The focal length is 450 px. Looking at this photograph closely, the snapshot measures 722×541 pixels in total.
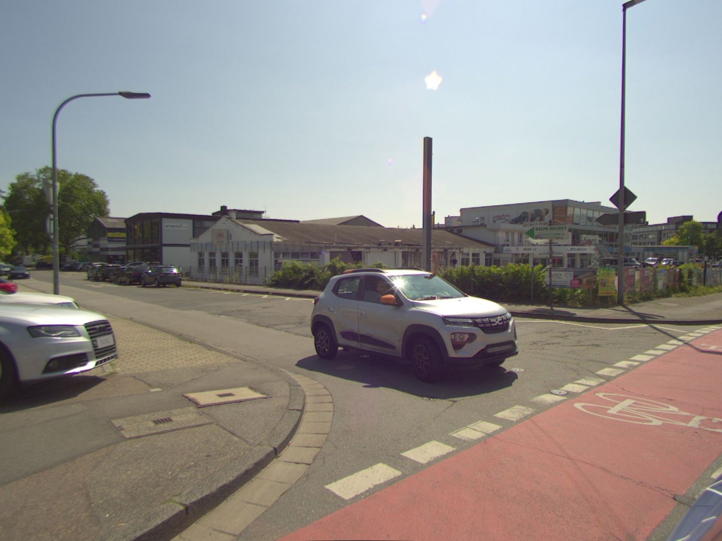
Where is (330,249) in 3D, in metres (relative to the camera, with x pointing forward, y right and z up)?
(36.67, -2.49, 1.60)

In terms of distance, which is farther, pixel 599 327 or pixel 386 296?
pixel 599 327

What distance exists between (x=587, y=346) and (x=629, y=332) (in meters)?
2.23

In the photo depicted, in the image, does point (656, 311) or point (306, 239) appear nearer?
point (656, 311)

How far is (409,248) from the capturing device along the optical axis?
36698mm

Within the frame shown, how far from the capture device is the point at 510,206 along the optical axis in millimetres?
74559

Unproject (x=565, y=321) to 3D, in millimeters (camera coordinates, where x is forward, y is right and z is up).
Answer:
(10897, 4960, -1195)

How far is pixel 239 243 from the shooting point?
131 feet

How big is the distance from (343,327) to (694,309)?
1129cm

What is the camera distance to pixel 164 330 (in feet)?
33.0

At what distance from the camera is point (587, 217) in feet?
238

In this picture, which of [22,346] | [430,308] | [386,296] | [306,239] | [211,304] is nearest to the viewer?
[22,346]

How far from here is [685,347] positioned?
785 cm

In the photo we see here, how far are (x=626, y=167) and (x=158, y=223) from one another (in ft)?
179

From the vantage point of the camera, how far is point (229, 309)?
1516 centimetres

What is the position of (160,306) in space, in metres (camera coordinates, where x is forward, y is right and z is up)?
(16.59, -7.44, -1.28)

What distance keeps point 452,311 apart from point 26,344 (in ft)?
15.0

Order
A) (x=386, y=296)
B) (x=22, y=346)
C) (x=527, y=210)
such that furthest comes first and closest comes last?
(x=527, y=210), (x=386, y=296), (x=22, y=346)

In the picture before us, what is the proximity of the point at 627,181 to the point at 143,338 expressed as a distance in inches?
560

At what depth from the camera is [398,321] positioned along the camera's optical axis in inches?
249

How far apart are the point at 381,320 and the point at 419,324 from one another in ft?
2.62

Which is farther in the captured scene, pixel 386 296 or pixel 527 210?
pixel 527 210

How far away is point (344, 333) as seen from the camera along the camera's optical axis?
24.2 ft
